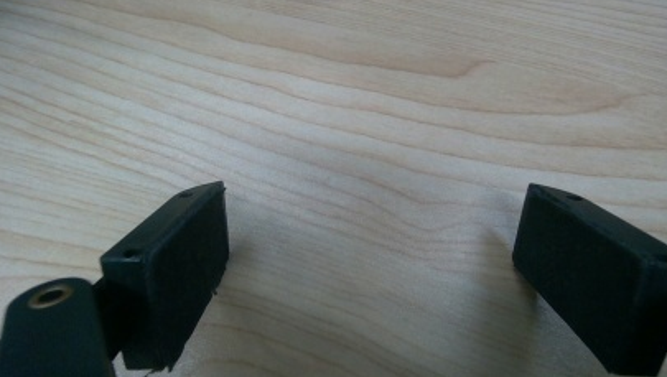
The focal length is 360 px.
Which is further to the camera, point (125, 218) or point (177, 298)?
point (125, 218)

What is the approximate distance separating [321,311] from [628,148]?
114mm

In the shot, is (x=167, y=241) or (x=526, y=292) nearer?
(x=167, y=241)

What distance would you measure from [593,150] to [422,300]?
0.079m

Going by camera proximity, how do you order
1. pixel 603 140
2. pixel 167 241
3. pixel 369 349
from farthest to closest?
1. pixel 603 140
2. pixel 369 349
3. pixel 167 241

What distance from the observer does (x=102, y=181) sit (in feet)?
0.376

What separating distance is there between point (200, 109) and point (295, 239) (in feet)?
0.200

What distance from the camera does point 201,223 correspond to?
3.02 inches

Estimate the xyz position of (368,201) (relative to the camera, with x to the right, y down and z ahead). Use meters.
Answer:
(0.011, 0.004, 0.110)

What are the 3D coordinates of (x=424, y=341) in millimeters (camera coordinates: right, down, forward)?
(23, 40, 92)

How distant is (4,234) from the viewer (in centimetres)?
10.7

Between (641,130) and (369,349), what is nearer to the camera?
(369,349)

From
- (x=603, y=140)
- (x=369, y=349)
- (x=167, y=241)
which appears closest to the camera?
(x=167, y=241)

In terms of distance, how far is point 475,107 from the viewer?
0.415ft

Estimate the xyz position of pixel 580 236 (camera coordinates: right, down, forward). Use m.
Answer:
(0.049, 0.009, 0.069)

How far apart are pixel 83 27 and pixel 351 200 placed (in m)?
0.136

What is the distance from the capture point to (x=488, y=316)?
9.5cm

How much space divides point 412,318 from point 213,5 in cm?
14.6

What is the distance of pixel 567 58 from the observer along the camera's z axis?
0.450ft

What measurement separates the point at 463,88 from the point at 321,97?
52 millimetres

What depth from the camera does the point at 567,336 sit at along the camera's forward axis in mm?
92

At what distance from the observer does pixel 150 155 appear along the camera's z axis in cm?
11.9

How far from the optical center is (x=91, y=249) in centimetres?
10.4
